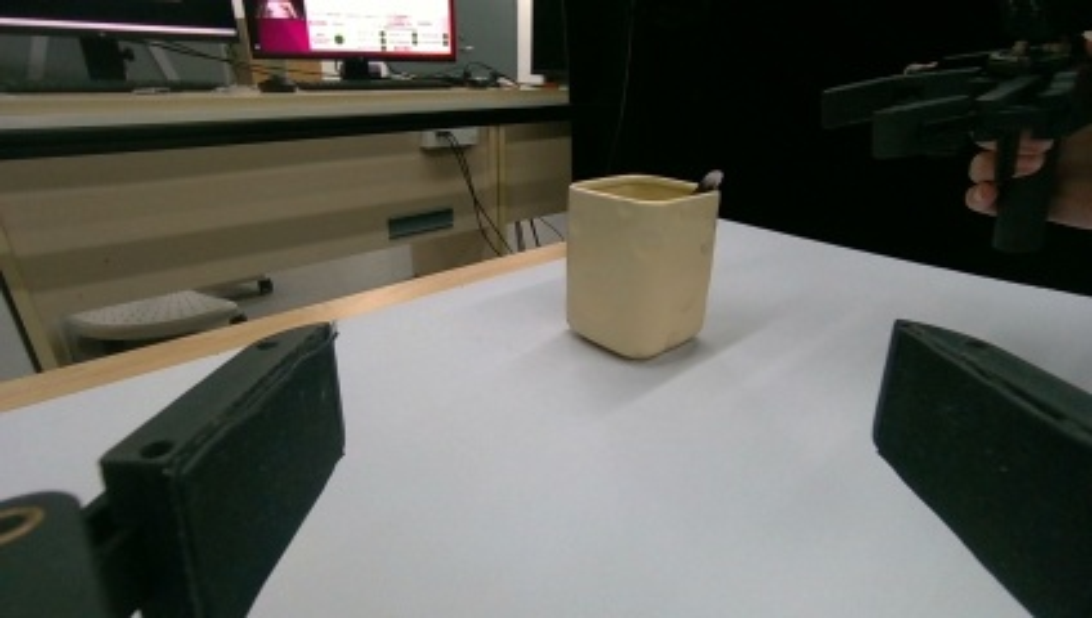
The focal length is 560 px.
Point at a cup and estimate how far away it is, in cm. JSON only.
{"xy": [642, 266], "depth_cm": 34.4}
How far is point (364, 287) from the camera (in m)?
2.127
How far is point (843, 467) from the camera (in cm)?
27.8
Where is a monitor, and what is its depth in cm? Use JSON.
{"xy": [351, 29], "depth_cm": 163.1}
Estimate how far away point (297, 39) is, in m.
1.586
